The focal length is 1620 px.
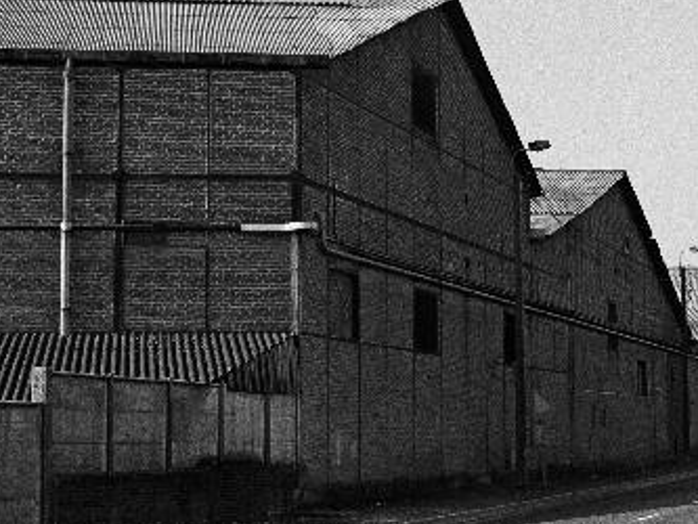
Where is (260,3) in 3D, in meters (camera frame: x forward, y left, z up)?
(43.82, 2.33, 6.92)

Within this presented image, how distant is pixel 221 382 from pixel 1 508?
9.50 metres

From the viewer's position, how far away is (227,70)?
37111mm

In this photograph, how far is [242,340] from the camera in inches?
1402

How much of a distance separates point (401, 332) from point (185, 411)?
1272 cm

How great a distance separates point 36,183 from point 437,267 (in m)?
13.0

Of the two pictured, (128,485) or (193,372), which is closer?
(128,485)

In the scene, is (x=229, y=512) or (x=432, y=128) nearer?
(x=229, y=512)

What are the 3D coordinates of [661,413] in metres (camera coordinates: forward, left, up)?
(76.44, -14.90, -7.26)

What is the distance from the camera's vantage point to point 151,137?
36857 mm

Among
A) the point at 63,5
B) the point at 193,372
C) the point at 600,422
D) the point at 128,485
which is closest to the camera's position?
the point at 128,485

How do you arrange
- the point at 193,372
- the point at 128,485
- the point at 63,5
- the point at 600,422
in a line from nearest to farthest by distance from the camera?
1. the point at 128,485
2. the point at 193,372
3. the point at 63,5
4. the point at 600,422

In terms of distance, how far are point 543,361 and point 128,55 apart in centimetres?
2342

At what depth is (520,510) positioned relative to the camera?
37.3m

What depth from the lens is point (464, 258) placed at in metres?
47.8

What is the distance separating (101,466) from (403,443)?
15.7m

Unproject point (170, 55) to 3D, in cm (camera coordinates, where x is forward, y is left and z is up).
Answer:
(3687, 397, 462)

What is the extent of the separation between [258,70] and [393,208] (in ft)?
22.0

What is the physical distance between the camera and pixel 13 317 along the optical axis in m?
36.0

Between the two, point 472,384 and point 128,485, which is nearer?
point 128,485

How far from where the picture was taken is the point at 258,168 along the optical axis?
3675 centimetres

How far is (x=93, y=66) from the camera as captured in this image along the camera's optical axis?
36.8m

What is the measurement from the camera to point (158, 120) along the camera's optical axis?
36982 mm
